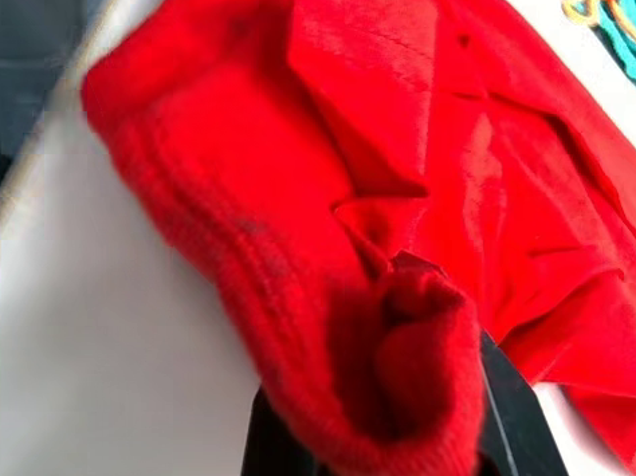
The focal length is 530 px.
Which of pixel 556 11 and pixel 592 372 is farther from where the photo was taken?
pixel 556 11

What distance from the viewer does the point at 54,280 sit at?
10.4 cm

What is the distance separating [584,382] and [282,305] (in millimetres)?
131

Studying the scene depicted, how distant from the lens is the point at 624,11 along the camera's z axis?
430mm

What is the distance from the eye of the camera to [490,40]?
0.753 ft

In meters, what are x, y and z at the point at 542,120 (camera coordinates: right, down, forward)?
(0.108, -0.057, 0.245)

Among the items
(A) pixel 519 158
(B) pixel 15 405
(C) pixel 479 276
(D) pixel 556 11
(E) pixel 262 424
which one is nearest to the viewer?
(E) pixel 262 424

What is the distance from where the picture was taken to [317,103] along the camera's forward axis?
11.5cm

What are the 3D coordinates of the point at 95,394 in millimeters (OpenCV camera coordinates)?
(-41, 29, 101)

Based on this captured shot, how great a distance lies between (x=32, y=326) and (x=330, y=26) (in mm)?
91

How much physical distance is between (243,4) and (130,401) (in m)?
0.097

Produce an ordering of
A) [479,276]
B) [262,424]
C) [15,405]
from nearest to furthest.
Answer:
[262,424] < [15,405] < [479,276]

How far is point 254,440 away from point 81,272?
0.059 m

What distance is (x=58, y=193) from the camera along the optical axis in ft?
0.346

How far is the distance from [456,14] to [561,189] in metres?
0.089

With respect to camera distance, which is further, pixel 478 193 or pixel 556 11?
pixel 556 11

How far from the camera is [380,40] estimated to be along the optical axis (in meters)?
0.126

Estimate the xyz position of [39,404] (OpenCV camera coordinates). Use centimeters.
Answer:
(-4.9, 2.9, 9.7)

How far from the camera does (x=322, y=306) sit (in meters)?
0.066

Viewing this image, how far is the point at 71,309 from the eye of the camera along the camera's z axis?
0.339 feet

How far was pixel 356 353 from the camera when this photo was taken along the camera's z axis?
6.4 cm

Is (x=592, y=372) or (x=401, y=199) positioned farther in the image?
(x=592, y=372)
